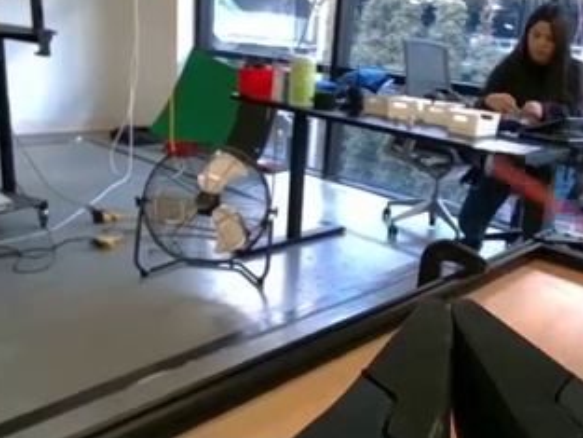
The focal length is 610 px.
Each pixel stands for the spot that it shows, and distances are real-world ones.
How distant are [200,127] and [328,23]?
5.445 ft

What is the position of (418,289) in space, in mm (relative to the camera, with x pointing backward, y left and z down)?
(-618, -134, 74)

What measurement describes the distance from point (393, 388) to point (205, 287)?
275.2 cm

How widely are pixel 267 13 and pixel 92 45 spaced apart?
135.3 centimetres

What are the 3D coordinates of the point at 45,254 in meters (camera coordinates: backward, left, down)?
(-3.086, 1.160, 0.173)

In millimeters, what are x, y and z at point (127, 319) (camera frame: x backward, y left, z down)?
(-2463, 626, 395)

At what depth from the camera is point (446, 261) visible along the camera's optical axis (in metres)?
0.708

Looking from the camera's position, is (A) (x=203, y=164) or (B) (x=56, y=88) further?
(B) (x=56, y=88)

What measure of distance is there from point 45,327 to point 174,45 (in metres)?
3.410

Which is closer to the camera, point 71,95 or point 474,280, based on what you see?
point 474,280

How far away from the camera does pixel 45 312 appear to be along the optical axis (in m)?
2.503

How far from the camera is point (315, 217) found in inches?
148.52

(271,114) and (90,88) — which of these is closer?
(271,114)

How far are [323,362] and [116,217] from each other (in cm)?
319.4

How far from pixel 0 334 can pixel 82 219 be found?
132.8 cm

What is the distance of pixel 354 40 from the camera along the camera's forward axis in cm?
430.8

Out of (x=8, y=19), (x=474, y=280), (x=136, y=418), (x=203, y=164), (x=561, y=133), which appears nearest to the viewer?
(x=136, y=418)

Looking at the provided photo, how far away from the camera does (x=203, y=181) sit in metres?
2.905

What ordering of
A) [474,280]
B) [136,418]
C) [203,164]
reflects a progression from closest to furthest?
[136,418]
[474,280]
[203,164]

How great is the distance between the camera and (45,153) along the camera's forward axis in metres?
4.958

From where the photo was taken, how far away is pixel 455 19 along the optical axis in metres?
3.729

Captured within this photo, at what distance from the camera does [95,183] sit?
4.276m

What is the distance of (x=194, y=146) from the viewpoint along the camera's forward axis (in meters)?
3.278
